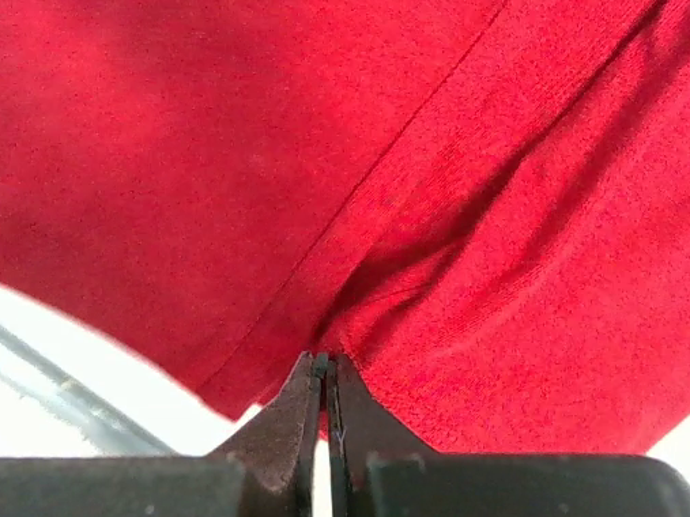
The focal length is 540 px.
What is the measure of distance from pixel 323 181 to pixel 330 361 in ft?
0.161

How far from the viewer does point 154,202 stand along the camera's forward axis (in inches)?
5.88

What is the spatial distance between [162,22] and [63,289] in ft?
0.268

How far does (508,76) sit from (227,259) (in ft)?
0.296

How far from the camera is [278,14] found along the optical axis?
135 mm

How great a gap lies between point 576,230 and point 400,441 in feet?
0.296

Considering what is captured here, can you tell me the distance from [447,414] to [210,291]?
0.080 m

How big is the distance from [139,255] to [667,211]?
0.490 feet

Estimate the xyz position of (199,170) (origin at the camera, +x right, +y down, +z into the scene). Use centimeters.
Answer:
(-4.0, -2.4, 14.7)

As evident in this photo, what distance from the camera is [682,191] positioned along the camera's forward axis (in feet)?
0.482

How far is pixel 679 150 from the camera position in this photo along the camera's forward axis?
144mm

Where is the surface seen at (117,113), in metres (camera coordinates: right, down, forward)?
(-0.062, -0.039, 0.143)

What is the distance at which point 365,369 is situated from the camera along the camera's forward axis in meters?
0.152

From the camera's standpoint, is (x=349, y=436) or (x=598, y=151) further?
(x=598, y=151)

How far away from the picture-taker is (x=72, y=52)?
13.9cm

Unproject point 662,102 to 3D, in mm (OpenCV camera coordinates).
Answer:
(80, -39, 137)

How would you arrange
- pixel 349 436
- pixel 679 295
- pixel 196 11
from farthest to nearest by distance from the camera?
pixel 679 295
pixel 196 11
pixel 349 436

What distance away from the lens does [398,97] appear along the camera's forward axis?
0.141 m

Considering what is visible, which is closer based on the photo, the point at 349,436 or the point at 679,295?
the point at 349,436

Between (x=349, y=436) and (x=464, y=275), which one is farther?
(x=464, y=275)

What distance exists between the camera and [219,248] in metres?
0.152

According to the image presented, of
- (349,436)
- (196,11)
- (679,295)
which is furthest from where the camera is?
(679,295)

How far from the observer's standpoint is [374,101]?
5.56 inches
